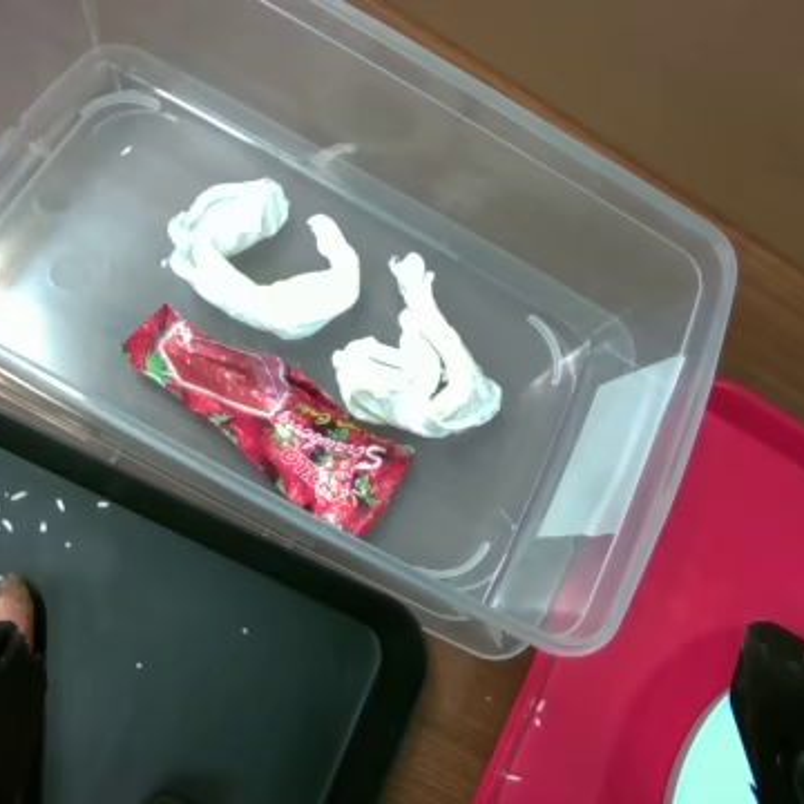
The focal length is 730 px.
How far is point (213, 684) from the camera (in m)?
0.302
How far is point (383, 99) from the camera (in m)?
0.317
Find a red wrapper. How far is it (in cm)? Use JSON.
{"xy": [333, 467], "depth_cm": 32.2}
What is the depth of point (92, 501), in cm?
31.0
